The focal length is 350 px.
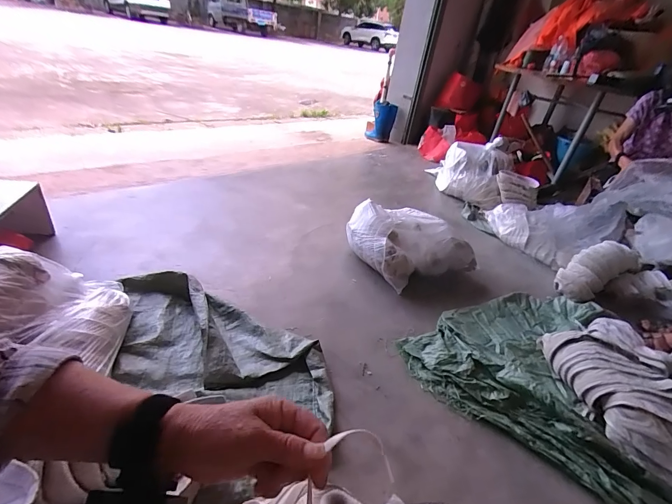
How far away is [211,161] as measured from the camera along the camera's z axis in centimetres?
222.9

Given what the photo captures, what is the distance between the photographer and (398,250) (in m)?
1.350

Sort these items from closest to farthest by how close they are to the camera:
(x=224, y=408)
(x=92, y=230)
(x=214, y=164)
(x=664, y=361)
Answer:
1. (x=224, y=408)
2. (x=664, y=361)
3. (x=92, y=230)
4. (x=214, y=164)

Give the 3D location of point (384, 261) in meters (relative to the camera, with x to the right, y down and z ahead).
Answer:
(0.187, 0.036, 1.354)

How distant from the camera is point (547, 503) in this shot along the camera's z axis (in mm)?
802

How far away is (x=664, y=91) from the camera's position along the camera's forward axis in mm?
1708

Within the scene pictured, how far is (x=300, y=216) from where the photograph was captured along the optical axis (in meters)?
1.832

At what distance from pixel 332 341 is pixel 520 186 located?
164.8 centimetres

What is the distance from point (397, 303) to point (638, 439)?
2.462ft

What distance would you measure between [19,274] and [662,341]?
2008 millimetres

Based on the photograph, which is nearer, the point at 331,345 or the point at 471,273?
the point at 331,345

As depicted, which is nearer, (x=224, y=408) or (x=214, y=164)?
(x=224, y=408)

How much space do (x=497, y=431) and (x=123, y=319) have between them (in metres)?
1.039

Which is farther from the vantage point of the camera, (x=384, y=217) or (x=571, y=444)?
(x=384, y=217)

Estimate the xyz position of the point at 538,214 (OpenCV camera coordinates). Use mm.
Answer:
(1110, -204, 1925)

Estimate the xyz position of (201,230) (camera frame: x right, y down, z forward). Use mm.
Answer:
(-595, -97, 1550)

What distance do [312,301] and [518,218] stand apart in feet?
4.168

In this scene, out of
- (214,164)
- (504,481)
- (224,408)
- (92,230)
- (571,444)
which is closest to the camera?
(224,408)

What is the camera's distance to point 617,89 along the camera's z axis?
7.205 ft

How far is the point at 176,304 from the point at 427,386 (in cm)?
82.4

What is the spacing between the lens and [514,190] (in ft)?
6.986

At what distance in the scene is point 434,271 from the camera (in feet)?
4.696

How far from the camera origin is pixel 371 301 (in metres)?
1.324
